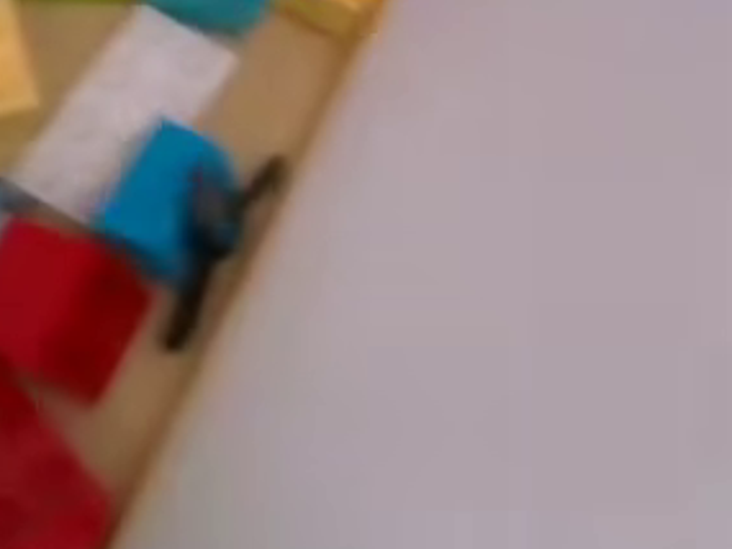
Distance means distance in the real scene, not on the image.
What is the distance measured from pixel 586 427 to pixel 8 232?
15.9 centimetres

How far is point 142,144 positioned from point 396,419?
10.0cm

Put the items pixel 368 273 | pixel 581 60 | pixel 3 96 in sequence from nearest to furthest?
pixel 3 96
pixel 368 273
pixel 581 60

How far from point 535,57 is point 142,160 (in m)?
0.13

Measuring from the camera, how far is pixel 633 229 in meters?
0.30

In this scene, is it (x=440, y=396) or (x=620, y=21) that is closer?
(x=440, y=396)

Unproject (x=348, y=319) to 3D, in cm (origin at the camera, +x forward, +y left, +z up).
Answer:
(27.6, 0.5, -1.2)

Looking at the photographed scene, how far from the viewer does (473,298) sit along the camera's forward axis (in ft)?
0.93

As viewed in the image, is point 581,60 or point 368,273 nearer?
point 368,273

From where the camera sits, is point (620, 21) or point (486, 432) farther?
point (620, 21)

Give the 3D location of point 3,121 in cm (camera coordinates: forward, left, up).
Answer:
(26.0, 9.4, 4.0)

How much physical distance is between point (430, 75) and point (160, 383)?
0.12 meters

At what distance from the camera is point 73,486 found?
23.6 cm

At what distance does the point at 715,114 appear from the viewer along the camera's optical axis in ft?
1.02

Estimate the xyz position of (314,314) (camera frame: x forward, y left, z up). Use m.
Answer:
(0.275, 0.014, -0.010)

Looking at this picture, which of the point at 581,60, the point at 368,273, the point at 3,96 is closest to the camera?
the point at 3,96

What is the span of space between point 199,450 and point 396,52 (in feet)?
0.42

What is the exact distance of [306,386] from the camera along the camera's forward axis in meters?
0.27

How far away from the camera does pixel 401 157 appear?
291 millimetres

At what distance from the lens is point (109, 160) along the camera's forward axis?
26.6 centimetres

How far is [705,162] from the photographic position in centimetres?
30.6

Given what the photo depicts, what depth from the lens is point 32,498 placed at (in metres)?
0.23
